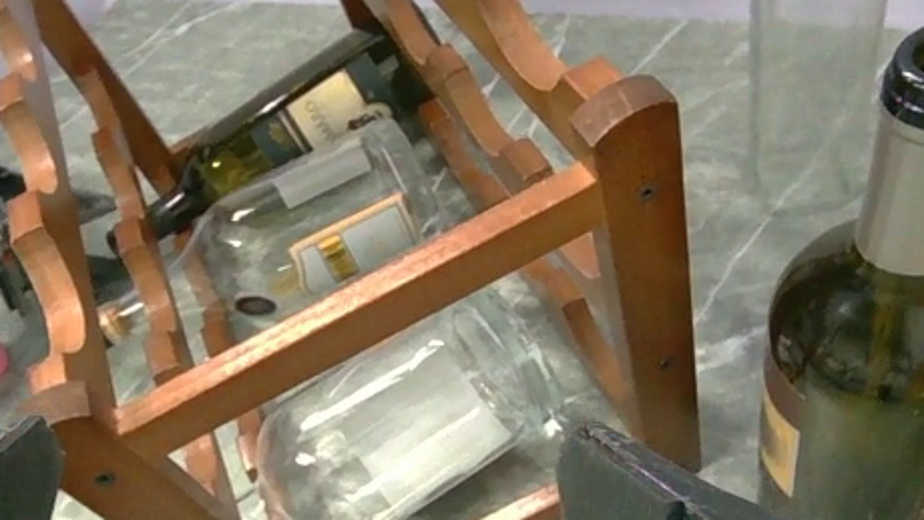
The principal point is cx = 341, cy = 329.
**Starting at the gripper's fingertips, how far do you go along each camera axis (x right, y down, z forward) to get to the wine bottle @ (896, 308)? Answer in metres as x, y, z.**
(0.174, -0.025, 0.112)

